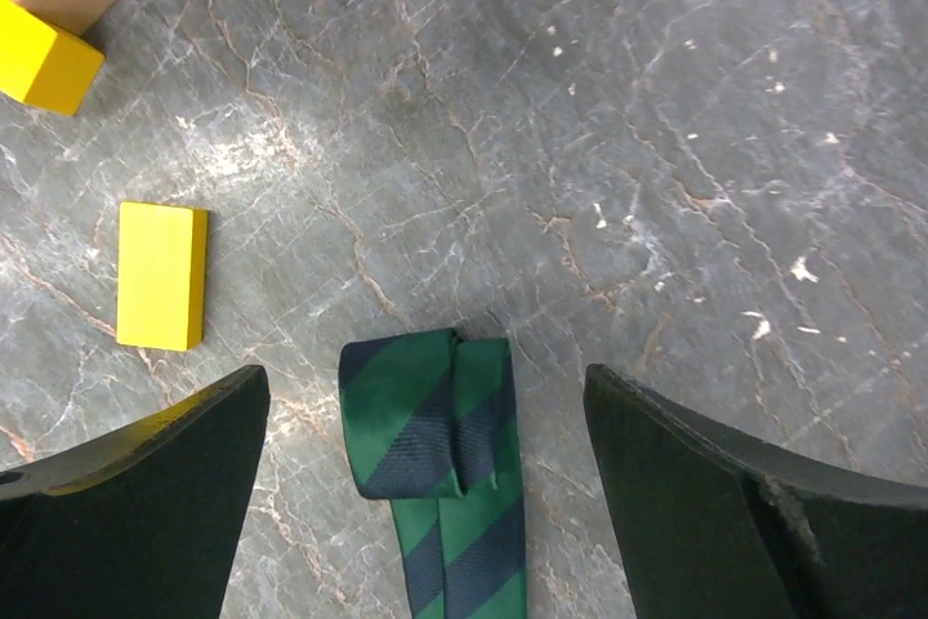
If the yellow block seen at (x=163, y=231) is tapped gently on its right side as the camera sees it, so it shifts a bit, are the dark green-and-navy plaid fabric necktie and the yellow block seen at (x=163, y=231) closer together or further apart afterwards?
further apart
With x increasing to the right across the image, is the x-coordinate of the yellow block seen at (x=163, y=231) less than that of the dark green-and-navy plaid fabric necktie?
yes
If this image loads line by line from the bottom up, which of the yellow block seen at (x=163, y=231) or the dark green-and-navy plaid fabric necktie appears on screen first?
the dark green-and-navy plaid fabric necktie
